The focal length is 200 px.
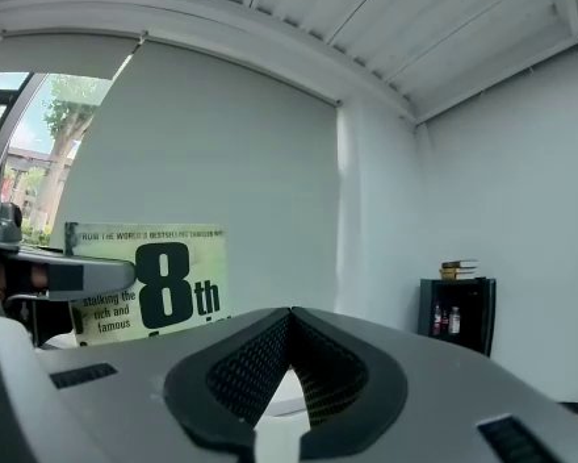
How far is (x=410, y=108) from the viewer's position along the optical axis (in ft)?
5.886

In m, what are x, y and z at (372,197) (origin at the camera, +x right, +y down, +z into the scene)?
(0.617, -0.241, 1.383)

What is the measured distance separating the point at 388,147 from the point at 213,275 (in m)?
1.873

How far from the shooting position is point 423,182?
6.021 ft

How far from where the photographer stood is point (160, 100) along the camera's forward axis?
0.984 m

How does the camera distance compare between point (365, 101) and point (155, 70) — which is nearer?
point (155, 70)

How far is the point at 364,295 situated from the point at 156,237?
1.308 m

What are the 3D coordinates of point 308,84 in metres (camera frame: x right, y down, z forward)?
(0.165, -1.278, 1.465)

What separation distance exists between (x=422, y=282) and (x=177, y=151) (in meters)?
1.981

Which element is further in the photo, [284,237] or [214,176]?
[284,237]

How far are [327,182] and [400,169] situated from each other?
76.3 centimetres

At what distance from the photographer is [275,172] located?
1297mm

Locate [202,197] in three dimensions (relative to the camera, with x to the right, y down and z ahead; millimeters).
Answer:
(-493, -186, 1073)

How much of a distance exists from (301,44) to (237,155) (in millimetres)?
1073

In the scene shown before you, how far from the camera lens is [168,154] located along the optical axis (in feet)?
3.285

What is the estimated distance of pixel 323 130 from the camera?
5.068 ft

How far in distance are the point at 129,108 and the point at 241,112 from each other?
739 mm

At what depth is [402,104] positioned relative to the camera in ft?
5.637

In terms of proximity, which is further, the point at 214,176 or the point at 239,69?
the point at 239,69

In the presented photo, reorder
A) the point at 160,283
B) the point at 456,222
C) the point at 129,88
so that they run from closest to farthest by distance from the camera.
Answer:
the point at 160,283 → the point at 129,88 → the point at 456,222

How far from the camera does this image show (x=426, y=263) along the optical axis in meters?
1.659

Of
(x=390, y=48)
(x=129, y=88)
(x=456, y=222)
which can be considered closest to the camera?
(x=129, y=88)

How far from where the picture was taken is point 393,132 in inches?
66.38
